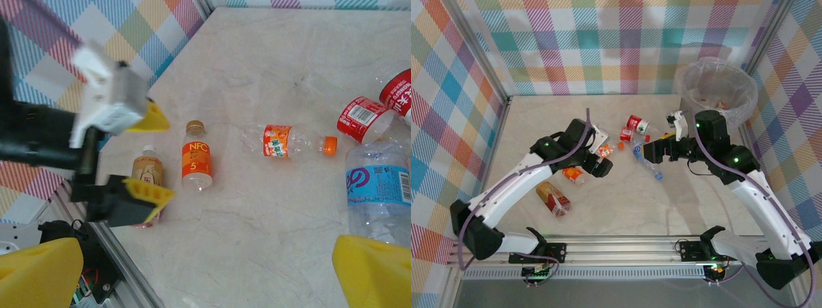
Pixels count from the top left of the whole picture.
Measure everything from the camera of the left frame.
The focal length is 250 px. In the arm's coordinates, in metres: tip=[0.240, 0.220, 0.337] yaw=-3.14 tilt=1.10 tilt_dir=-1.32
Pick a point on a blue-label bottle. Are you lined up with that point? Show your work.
Blue-label bottle: at (379, 192)
Spot straight below the gripper: (312, 299)
Gap right in the picture ≈ 0.107 m
Gap up in the picture ≈ 0.103 m
Picture right, in the arm's axes = (cos(yaw), sin(yaw)) = (cos(-3.14), sin(-3.14)) = (-1.000, -0.002)
Picture up, in the arm's axes = (-sin(yaw), cos(yaw)) = (0.002, -1.000)
Move = gap right × picture right + gap up × picture up = 0.107 × (-1.000, -0.002) + 0.103 × (0.002, -1.000) = (-0.107, -0.103) m
Target = tip + move = (0.240, 0.220) + (-0.107, -0.103) = (0.133, 0.117) m
Length of the move = √((-0.107)² + (-0.103)²) = 0.149 m
Lined up (within 0.02 m)? 0.149 ≥ 0.02, so no
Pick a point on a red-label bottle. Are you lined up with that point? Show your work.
Red-label bottle: at (362, 115)
Spot straight below the gripper: (312, 299)
Gap right in the picture ≈ 0.127 m
Gap up in the picture ≈ 0.222 m
Picture right, in the arm's axes = (cos(yaw), sin(yaw)) = (cos(-3.14), sin(-3.14)) = (-1.000, -0.002)
Picture up, in the arm's axes = (-sin(yaw), cos(yaw)) = (0.002, -1.000)
Move = gap right × picture right + gap up × picture up = 0.127 × (-1.000, -0.002) + 0.222 × (0.002, -1.000) = (-0.127, -0.222) m
Target = tip + move = (0.240, 0.220) + (-0.127, -0.222) = (0.113, -0.002) m
Length of the move = √((-0.127)² + (-0.222)²) = 0.256 m
Lined up (within 0.02 m)? 0.256 ≥ 0.02, so no
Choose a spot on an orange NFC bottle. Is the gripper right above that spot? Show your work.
Orange NFC bottle: at (195, 160)
Spot straight below the gripper: (312, 299)
Gap right in the picture ≈ -0.148 m
Gap up in the picture ≈ 0.228 m
Picture right, in the arm's axes = (cos(yaw), sin(yaw)) = (cos(-3.14), sin(-3.14)) = (-1.000, -0.002)
Picture up, in the arm's axes = (-sin(yaw), cos(yaw)) = (0.002, -1.000)
Move = gap right × picture right + gap up × picture up = -0.148 × (-1.000, -0.002) + 0.228 × (0.002, -1.000) = (0.148, -0.228) m
Target = tip + move = (0.240, 0.220) + (0.148, -0.228) = (0.388, -0.008) m
Length of the move = √(0.148² + (-0.228)²) = 0.272 m
Lined up (within 0.02 m)? 0.272 ≥ 0.02, so no
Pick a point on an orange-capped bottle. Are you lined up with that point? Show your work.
Orange-capped bottle: at (285, 141)
Spot straight below the gripper: (312, 299)
Gap right in the picture ≈ 0.015 m, ignoring height (the point only appears left of the landing spot because of the viewpoint)
Gap up in the picture ≈ 0.221 m
Picture right, in the arm's axes = (cos(yaw), sin(yaw)) = (cos(-3.14), sin(-3.14)) = (-1.000, -0.002)
Picture up, in the arm's axes = (-sin(yaw), cos(yaw)) = (0.002, -1.000)
Move = gap right × picture right + gap up × picture up = 0.015 × (-1.000, -0.002) + 0.221 × (0.002, -1.000) = (-0.015, -0.221) m
Target = tip + move = (0.240, 0.220) + (-0.015, -0.221) = (0.225, -0.001) m
Length of the move = √((-0.015)² + (-0.221)²) = 0.222 m
Lined up (within 0.02 m)? 0.222 ≥ 0.02, so no
